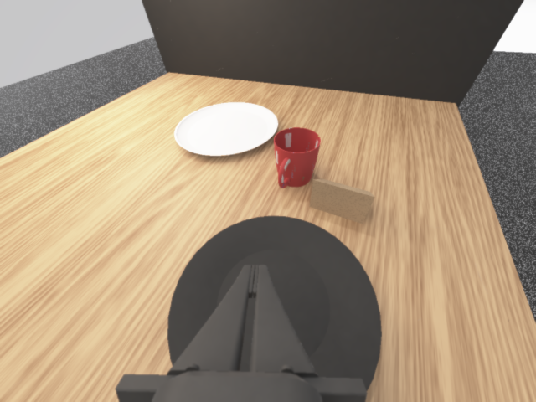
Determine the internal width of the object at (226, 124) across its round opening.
Around 0.248 m

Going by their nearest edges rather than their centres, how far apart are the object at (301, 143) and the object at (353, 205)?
Around 0.018 m

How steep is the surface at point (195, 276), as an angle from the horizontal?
Around 17°

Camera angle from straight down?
Around 42°

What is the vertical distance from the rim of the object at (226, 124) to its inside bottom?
Around 0.014 m

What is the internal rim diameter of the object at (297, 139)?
Around 0.077 m

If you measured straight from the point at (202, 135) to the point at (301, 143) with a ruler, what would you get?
Around 0.266 m

